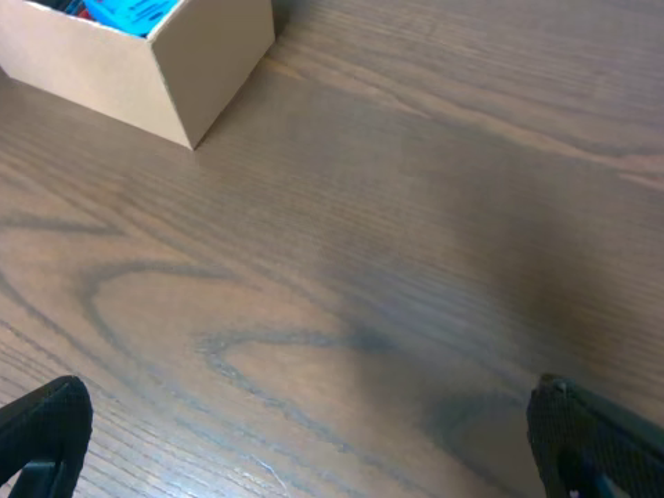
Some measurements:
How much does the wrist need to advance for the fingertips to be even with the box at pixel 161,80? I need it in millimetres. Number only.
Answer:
220
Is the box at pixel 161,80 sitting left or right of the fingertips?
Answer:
left
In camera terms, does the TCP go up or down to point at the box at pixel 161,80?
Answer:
up
